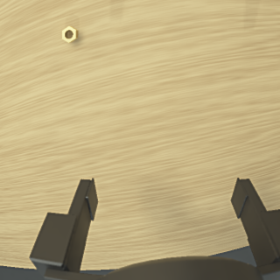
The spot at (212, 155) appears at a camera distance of 22.5 cm.
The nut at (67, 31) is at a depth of 17.1 cm.
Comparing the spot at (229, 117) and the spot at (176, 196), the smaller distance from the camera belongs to the spot at (229, 117).
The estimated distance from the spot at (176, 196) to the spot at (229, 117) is 11.0 cm.
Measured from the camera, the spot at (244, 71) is 18.5 cm away.
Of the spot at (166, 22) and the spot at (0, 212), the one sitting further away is the spot at (0, 212).
